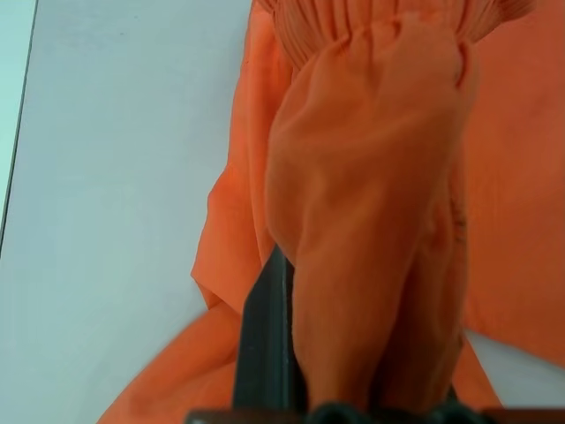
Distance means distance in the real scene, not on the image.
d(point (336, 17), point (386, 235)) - 4.3 cm.
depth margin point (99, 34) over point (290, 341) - 22.1 cm.
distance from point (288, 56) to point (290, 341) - 5.9 cm.
